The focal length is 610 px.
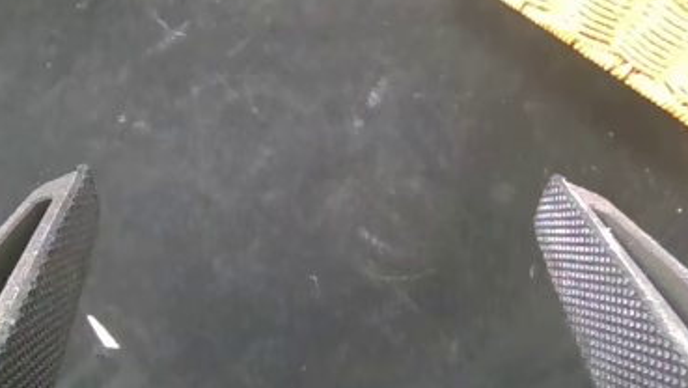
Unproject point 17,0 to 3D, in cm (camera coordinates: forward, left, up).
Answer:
(35.5, 20.0, 11.9)

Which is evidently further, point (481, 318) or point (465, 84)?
point (465, 84)

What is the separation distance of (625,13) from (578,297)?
8.59 inches

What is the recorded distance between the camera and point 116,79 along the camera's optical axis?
33.0 centimetres

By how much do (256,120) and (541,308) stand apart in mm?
166

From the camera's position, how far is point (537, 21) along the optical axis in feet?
1.09

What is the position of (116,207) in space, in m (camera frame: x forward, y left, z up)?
(0.302, 0.118, -0.007)

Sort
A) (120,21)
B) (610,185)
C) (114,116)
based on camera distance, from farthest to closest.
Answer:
(120,21) > (114,116) > (610,185)

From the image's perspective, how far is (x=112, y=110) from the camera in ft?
1.06

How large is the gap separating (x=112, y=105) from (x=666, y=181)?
0.28m

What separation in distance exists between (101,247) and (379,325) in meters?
0.14

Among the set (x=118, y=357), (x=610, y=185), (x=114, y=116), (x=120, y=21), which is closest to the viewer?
(x=118, y=357)

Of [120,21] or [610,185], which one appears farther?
[120,21]

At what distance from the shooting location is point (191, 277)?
0.29 meters

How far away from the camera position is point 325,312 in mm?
280

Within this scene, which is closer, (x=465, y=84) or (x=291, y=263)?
(x=291, y=263)

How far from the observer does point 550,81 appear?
32.1cm

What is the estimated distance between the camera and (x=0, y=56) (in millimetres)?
339

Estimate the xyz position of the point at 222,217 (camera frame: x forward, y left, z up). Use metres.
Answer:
(0.299, 0.061, -0.012)

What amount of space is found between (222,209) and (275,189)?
1.11 inches

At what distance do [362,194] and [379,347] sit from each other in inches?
2.93

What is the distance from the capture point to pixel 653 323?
0.305 ft

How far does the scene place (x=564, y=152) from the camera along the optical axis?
0.31 m
